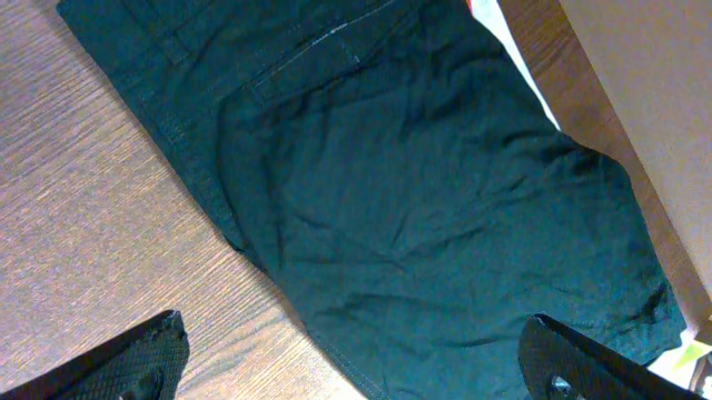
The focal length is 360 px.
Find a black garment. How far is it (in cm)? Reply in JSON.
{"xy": [388, 190], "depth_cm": 27.3}
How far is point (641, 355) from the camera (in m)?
0.390
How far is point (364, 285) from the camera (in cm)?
27.5
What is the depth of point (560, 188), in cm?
31.7
